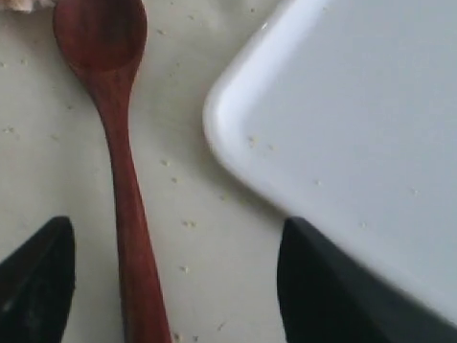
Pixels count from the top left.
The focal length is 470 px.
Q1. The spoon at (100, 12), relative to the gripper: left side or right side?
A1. Left.

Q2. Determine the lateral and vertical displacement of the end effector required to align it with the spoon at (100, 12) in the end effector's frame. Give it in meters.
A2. 0.035 meters left, 0.045 meters up.

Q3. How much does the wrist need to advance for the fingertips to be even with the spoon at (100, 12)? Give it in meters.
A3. 0.115 meters forward.

